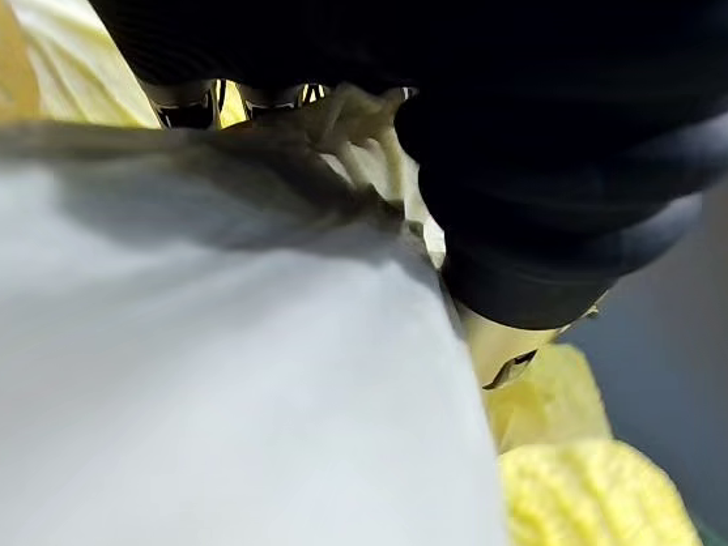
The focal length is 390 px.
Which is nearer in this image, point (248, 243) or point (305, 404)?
point (305, 404)

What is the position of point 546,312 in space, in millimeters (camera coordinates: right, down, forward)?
(34, 7, 75)

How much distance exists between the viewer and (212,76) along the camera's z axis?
0.088 m

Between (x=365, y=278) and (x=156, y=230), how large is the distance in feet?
0.158

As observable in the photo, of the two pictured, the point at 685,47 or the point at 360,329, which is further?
the point at 360,329

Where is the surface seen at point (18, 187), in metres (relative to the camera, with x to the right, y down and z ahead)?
(-0.073, -0.018, 0.082)

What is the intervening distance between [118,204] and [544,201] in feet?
0.292

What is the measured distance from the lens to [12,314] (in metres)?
0.059

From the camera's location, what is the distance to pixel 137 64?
0.261 feet

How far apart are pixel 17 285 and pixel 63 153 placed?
0.047m

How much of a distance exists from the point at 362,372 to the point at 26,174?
0.086 metres

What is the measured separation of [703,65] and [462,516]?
63mm

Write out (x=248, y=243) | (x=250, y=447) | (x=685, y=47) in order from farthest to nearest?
1. (x=248, y=243)
2. (x=250, y=447)
3. (x=685, y=47)

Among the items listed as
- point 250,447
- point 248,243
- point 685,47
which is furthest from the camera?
point 248,243

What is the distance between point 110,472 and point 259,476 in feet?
0.060

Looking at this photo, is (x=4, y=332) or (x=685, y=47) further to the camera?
(x=4, y=332)

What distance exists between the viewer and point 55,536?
48mm

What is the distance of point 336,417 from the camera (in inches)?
2.38

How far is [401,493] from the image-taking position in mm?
58

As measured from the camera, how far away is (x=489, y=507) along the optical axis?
65 mm

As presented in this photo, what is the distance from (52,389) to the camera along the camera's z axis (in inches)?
2.06

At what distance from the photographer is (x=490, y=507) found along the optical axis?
6.5cm

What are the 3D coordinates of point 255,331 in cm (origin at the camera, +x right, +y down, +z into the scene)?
(-1.8, 1.0, 6.6)
